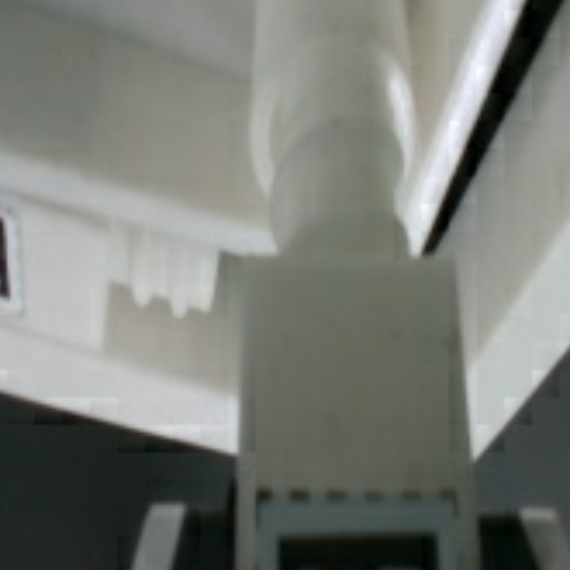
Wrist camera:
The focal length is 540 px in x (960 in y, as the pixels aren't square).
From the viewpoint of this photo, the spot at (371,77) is 0.083 m away.
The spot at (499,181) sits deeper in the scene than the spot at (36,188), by 0.025 m.
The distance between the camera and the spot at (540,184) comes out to 0.122 m.
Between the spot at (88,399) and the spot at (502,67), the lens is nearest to the spot at (502,67).
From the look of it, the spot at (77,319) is 0.140 m from the camera.
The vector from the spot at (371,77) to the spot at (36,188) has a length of 0.070 m.
